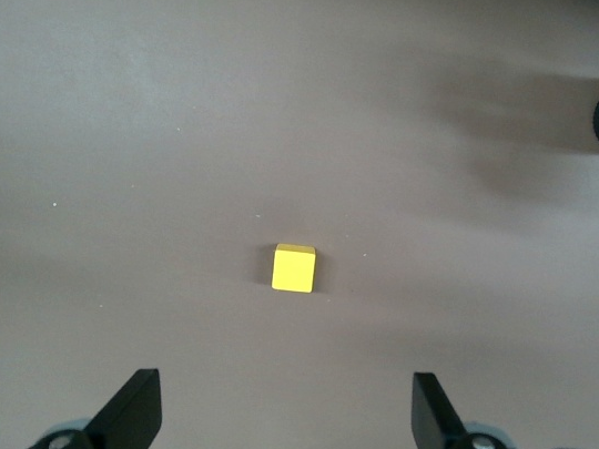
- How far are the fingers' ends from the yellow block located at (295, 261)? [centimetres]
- 36.3 cm
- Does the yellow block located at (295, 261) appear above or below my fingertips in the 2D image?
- above
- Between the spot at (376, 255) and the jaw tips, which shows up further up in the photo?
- the spot at (376, 255)
